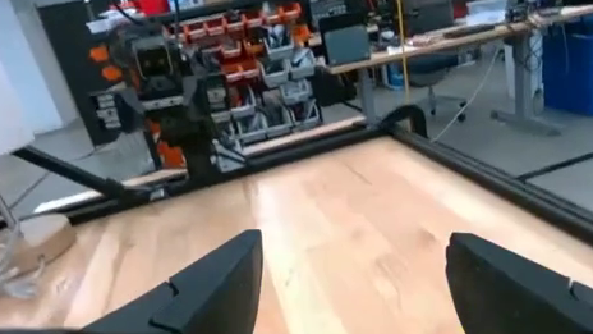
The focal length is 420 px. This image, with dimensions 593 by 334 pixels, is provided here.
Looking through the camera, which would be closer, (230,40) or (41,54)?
(230,40)

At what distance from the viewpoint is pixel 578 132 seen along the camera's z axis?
2.720m

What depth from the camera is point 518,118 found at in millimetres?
3158

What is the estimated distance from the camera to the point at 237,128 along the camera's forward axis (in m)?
2.499

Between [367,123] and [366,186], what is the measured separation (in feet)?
0.864

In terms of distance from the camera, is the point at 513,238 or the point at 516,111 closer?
the point at 513,238

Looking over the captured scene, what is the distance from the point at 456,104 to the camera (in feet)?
12.676

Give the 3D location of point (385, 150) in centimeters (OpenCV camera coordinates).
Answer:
(16.5, -3.1, 76.3)

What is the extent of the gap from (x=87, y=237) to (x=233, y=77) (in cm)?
187.6

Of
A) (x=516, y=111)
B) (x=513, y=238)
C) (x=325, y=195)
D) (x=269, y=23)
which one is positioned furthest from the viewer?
(x=516, y=111)

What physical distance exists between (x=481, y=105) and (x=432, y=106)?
1.422 ft

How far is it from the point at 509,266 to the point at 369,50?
2.525 metres

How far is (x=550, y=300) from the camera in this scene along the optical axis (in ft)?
0.211

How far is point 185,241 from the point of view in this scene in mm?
599

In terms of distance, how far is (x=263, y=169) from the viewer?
2.635 ft

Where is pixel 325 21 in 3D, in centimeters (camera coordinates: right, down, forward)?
(16.7, -83.6, 237.9)

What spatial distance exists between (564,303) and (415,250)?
40.6 cm

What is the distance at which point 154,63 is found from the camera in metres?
0.577

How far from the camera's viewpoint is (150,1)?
2.390 metres

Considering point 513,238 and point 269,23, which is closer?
point 513,238

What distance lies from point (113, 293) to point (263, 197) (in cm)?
26.6

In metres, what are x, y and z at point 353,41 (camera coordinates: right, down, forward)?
(0.333, -0.730, 2.411)

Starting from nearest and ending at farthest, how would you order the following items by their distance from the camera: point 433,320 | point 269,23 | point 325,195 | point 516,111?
point 433,320, point 325,195, point 269,23, point 516,111
